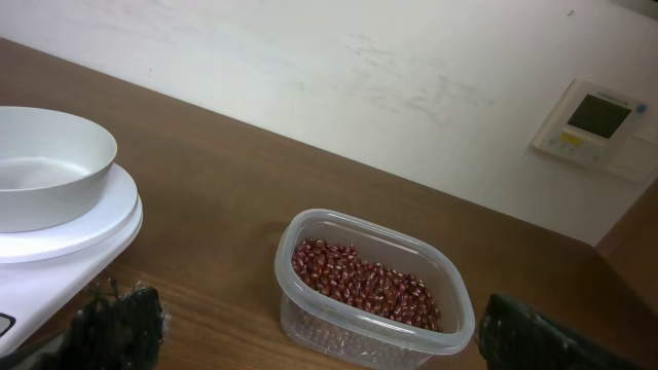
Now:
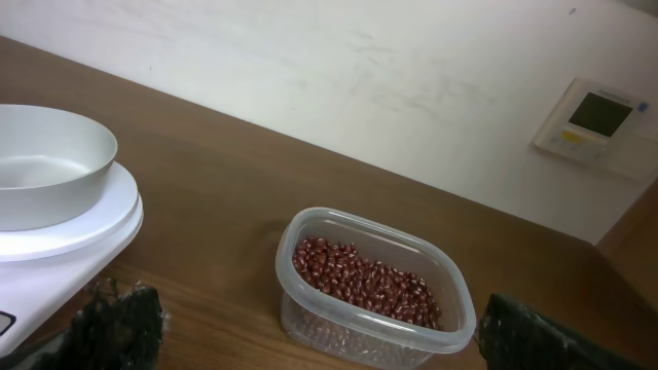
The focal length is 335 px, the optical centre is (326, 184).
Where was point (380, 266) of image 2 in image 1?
[380, 268]
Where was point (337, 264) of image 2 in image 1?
[336, 266]
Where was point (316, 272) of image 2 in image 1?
[315, 274]
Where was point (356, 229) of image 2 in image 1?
[355, 231]
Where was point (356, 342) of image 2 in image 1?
[355, 344]
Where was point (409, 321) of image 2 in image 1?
[408, 322]
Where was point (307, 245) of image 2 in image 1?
[307, 246]
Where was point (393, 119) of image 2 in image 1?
[392, 121]
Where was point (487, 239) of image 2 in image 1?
[486, 241]
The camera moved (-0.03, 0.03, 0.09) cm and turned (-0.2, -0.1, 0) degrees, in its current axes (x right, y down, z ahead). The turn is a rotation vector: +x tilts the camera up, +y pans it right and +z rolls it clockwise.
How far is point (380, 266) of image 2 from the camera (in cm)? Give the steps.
In image 1: (380, 268)
Lens distortion: small
With the camera's turn undone = (380, 268) rotated by (0.2, 0.1, 0) degrees = (381, 267)
Shift in x = 381 - 380 = 1 px, too small to triangulate
Depth by eye: about 31.8 cm
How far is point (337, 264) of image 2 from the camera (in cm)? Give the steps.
In image 1: (336, 266)
Lens distortion: small
With the camera's turn undone = (336, 266) rotated by (0.2, 0.1, 0) degrees = (337, 265)
Shift in y = 265 - 264 = 1 px, too small to triangulate
Depth by eye: about 28.4 cm
